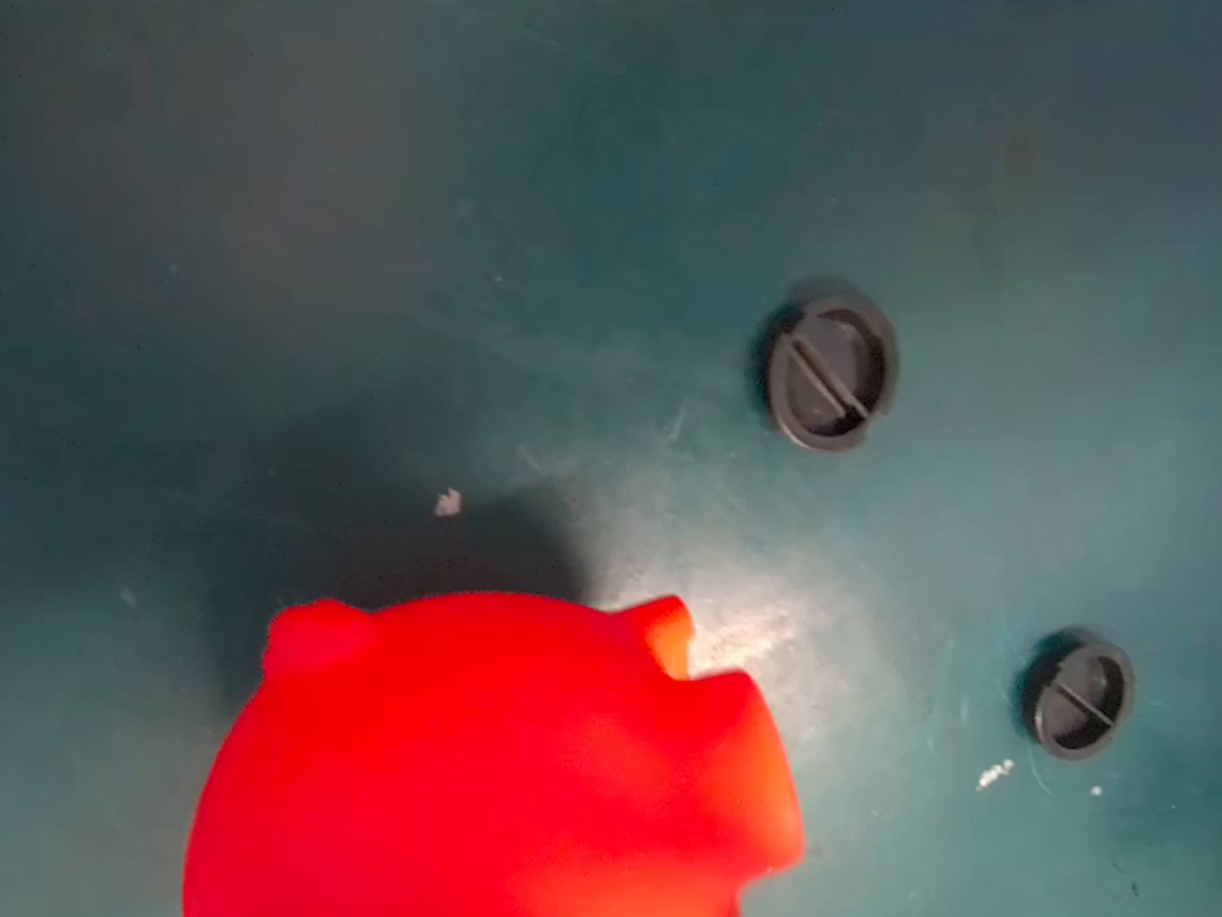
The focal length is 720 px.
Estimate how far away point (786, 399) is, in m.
0.181
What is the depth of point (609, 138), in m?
0.162
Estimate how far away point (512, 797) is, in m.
0.102
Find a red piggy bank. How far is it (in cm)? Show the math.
Location: (491, 821)
Opposite edges: (184, 891), (739, 891)
Size in pixels = 739 − 184 = 555 px
Physical size ≈ 8.3 cm
Depth = focal length × physical size / size in pixels = 720 × 8.3 / 555 = 10.8 cm
